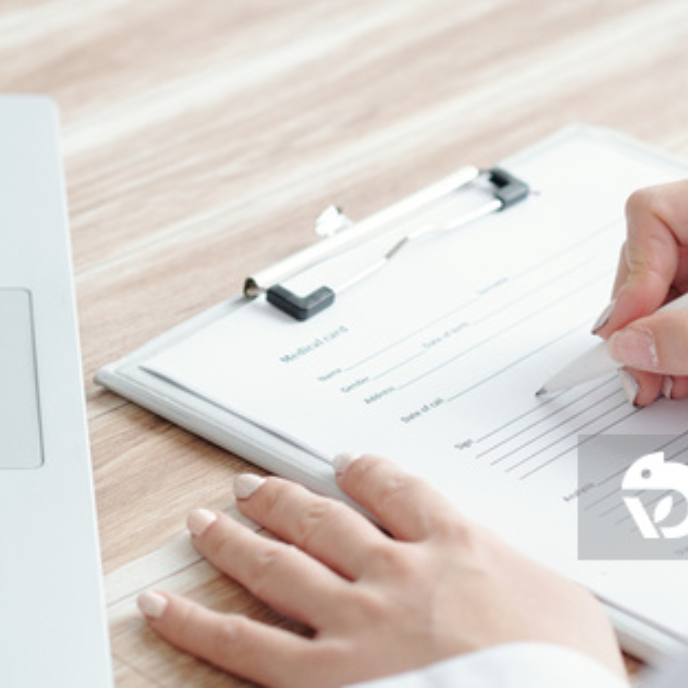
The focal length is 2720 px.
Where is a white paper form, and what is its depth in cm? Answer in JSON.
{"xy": [488, 369], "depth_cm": 83.4}
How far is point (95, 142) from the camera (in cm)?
96.5
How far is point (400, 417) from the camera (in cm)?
81.1
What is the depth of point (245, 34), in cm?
103.7
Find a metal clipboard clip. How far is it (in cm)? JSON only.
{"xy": [373, 230], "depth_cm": 89.7}
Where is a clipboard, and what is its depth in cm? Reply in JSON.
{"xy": [406, 292], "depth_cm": 86.9}
